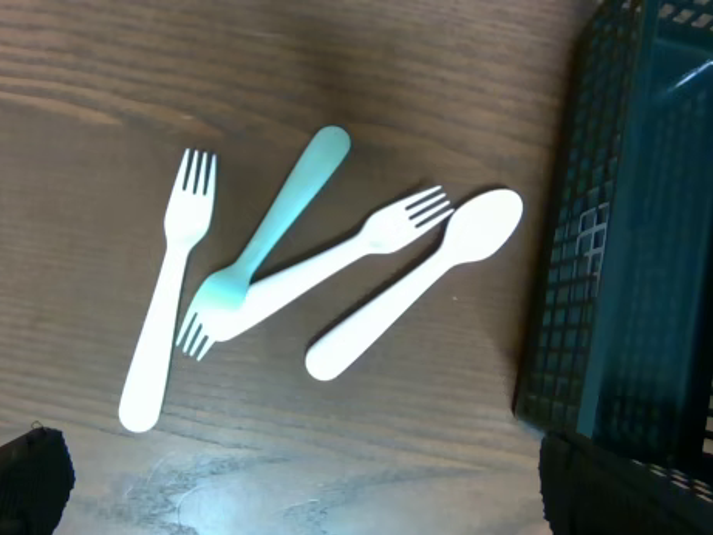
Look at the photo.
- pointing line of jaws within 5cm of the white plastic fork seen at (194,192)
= nope
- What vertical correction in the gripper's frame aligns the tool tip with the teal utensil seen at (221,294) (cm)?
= 6.1 down
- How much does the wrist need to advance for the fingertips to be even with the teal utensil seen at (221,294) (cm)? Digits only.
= 18.1
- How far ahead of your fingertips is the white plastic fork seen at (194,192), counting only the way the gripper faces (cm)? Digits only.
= 21.7
